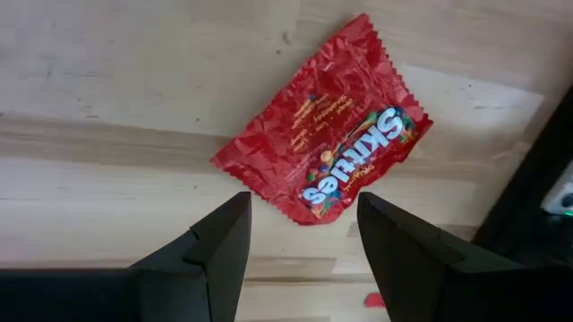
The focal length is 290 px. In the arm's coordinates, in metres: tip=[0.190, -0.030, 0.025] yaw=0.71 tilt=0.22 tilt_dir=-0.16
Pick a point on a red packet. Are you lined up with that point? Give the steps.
Red packet: at (324, 163)
Spot straight below the gripper: (300, 171)
Offset right in the image ≈ 0.011 m
Offset up in the image ≈ 0.002 m
Image right, in the arm's axes = (cos(yaw), sin(yaw)) = (cos(0.71), sin(0.71)) = (0.758, 0.652)
Image up, in the arm's axes = (-sin(yaw), cos(yaw)) = (-0.652, 0.758)
Move = offset right × image right + offset up × image up = 0.011 × (0.758, 0.652) + 0.002 × (-0.652, 0.758) = (0.007, 0.009) m
Goal = tip + move = (0.190, -0.030) + (0.007, 0.009) = (0.197, -0.021) m
Length of the move = √(0.007² + 0.009²) = 0.011 m
Lined up (within 0.02 m)? 0.011 < 0.02, so yes
